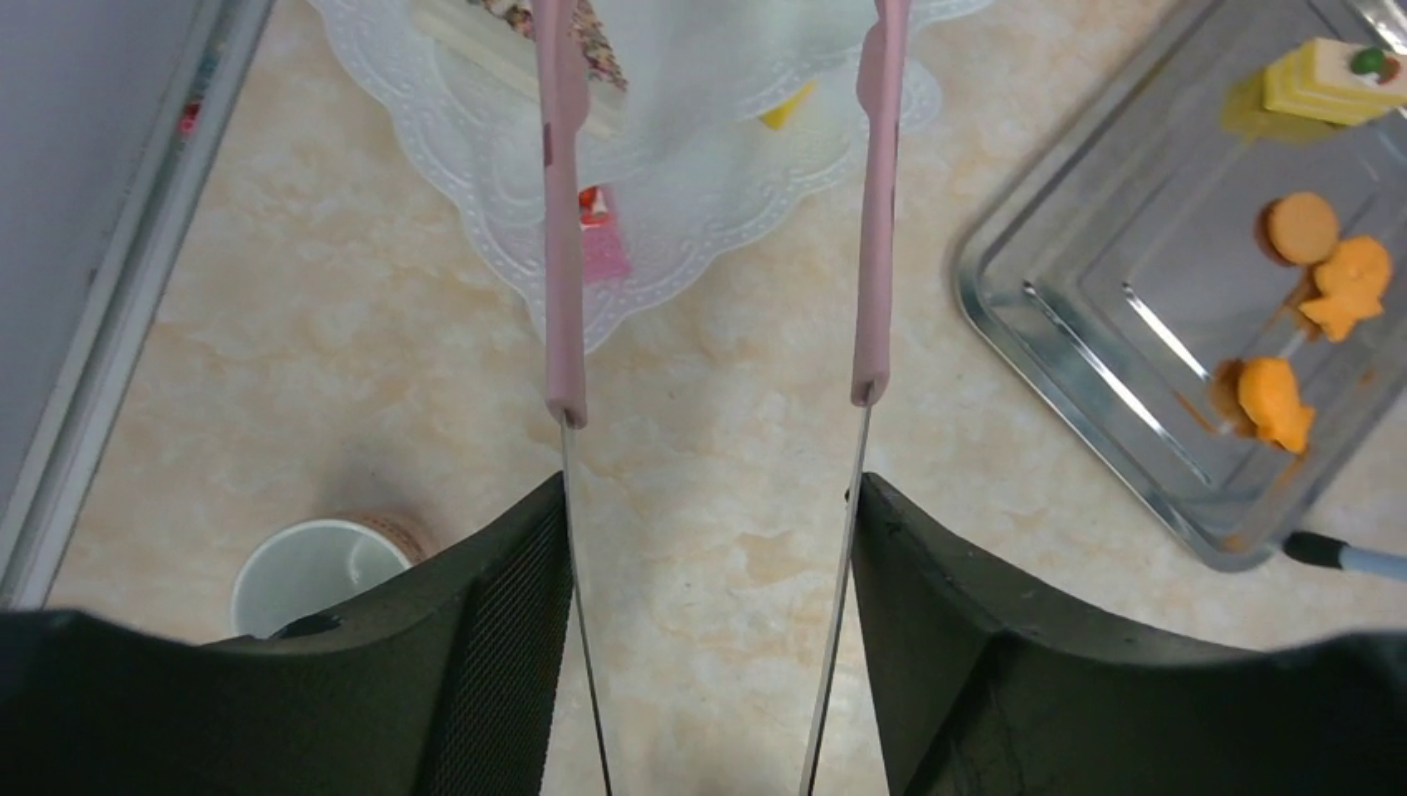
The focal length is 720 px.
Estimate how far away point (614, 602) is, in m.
0.369
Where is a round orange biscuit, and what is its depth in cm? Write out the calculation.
Position in the image: (1301, 223)
Endpoints: (1277, 202), (1329, 254)
Span in the image = √((1329 − 1277)² + (254 − 202)²) = 74 px
Physical span ≈ 4.5 cm
Depth = focal length × physical span ÷ span in the image = 720 × 4.5 ÷ 74 = 43.8 cm
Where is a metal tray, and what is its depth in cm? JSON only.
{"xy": [1125, 291], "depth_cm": 41.5}
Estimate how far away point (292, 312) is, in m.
0.349
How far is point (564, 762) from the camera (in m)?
0.363
